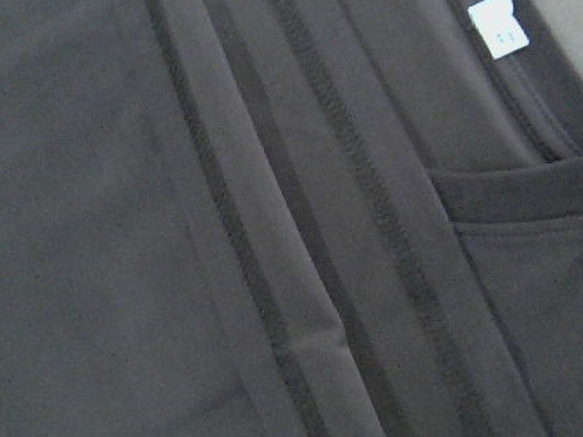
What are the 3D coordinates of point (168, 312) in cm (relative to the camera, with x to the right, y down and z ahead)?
(-4.2, 3.3, 21.9)

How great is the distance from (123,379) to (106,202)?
0.06m

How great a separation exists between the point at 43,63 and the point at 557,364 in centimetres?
20.6

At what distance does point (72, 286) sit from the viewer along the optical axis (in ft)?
0.75

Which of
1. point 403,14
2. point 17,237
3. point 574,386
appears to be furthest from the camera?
point 17,237

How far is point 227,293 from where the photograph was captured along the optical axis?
0.21 meters

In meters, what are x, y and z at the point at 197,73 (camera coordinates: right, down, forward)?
(-0.033, -0.051, 0.226)

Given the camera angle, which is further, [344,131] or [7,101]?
[7,101]

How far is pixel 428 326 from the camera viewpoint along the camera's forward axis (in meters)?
0.20

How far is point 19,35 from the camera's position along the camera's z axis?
9.60 inches

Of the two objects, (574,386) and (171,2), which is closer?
(574,386)

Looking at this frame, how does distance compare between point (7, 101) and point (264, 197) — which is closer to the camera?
point (264, 197)

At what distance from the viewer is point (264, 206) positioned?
0.21 metres

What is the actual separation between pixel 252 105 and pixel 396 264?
73 mm

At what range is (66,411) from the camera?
22.4 centimetres

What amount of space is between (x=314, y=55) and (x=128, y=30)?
7.0 centimetres

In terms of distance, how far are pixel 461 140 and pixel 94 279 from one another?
135mm

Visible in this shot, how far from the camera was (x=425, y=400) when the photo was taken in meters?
0.20

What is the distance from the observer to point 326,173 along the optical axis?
0.21 m

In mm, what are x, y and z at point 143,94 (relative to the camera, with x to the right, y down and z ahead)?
(-53, -44, 229)

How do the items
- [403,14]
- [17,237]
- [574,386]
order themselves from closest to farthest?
[574,386] < [403,14] < [17,237]

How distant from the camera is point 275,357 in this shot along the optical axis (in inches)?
8.25
